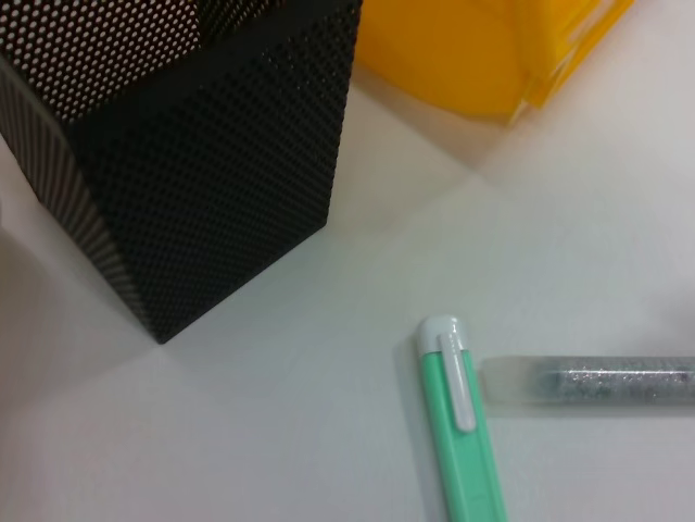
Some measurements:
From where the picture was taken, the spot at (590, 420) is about 213 mm away.
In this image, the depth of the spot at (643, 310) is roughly 233 mm.
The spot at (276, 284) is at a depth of 223 mm.
